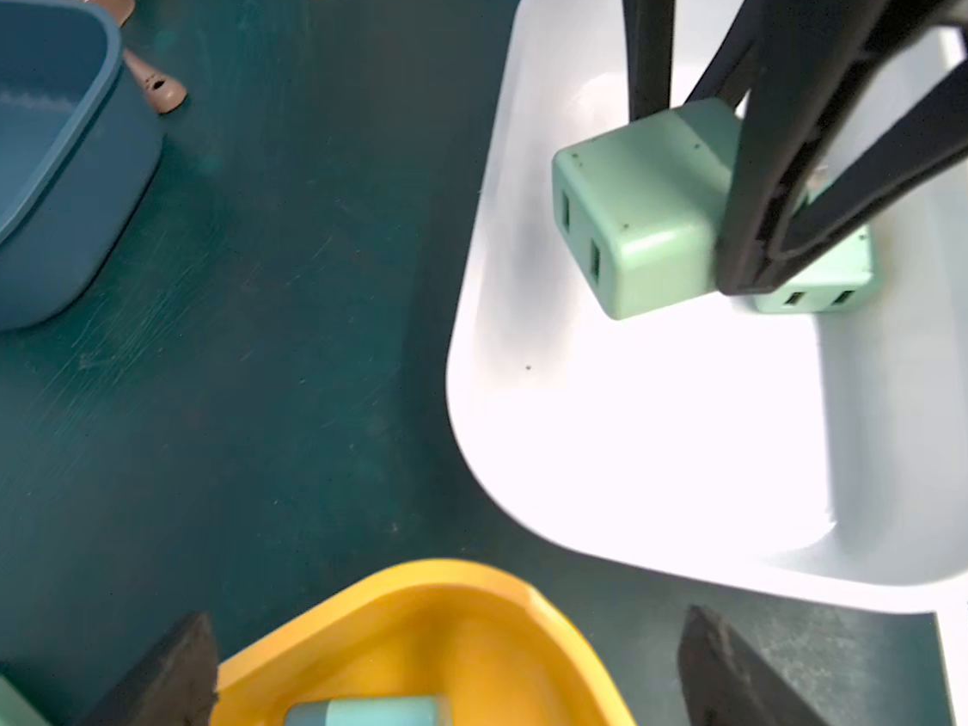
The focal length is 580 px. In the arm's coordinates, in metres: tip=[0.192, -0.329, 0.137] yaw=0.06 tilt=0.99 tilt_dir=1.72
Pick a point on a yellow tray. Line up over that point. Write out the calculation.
Yellow tray: pixel (448, 629)
Where the gripper would land: (486, 616)
Gap right in the image ≈ -0.014 m
Gap up in the image ≈ -0.003 m
Image right, in the arm's axes = (cos(yaw), sin(yaw)) = (cos(0.06), sin(0.06)) = (0.998, 0.060)
Image up, in the arm's axes = (-sin(yaw), cos(yaw)) = (-0.060, 0.998)
Move = gap right · image right + gap up · image up = -0.014 · (0.998, 0.060) + (-0.003) · (-0.060, 0.998) = (-0.014, -0.004) m
Target = tip + move = (0.192, -0.329) + (-0.014, -0.004) = (0.178, -0.333) m
Distance to move = √((-0.014)² + (-0.004)²) = 0.015 m
Lined up already (within 0.02 m)? 0.015 < 0.02, so yes
